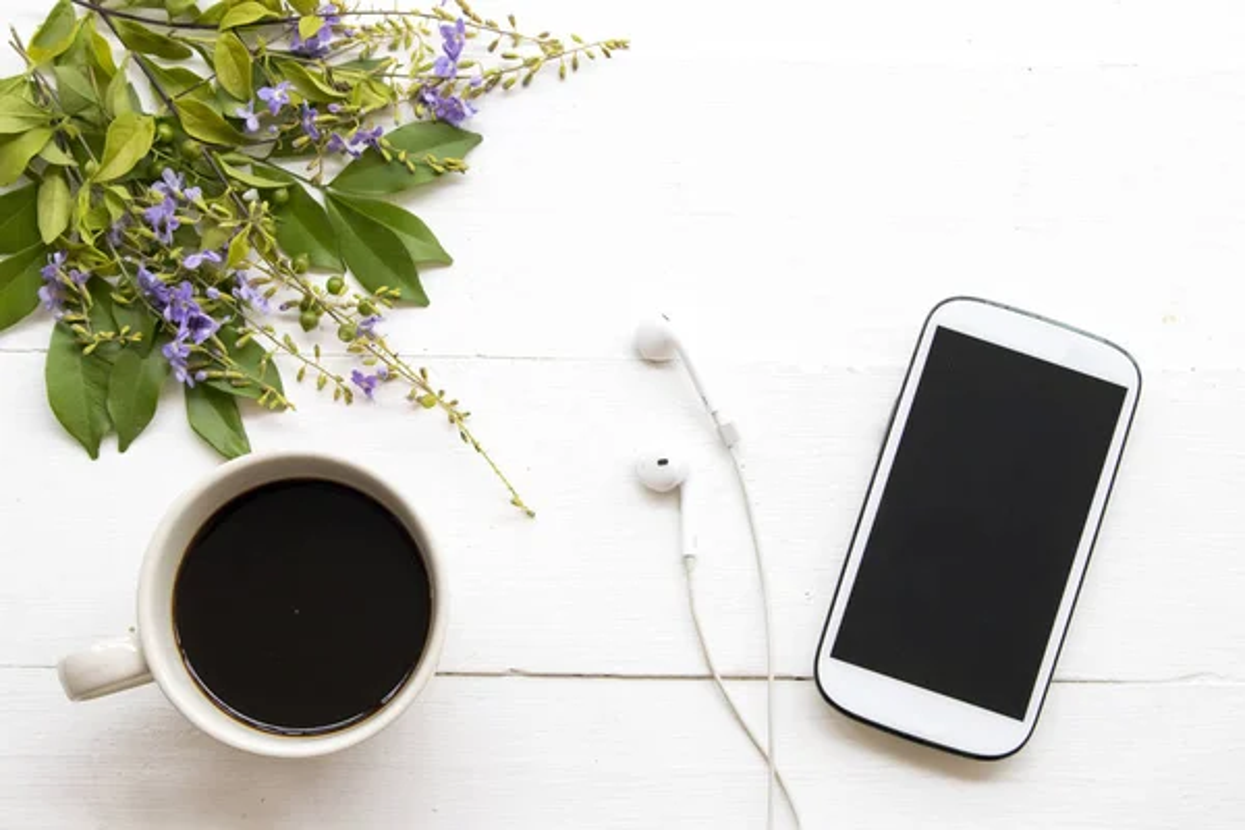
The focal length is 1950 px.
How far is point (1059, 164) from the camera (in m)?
0.609
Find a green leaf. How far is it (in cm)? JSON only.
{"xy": [416, 148], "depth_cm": 59.2}
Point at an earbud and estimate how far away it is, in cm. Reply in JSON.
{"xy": [673, 347], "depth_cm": 59.3}
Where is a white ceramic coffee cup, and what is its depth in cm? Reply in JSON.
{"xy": [160, 631], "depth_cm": 51.7}
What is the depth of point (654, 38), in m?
0.605
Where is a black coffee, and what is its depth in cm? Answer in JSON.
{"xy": [301, 606], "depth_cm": 53.5}
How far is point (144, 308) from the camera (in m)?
0.579
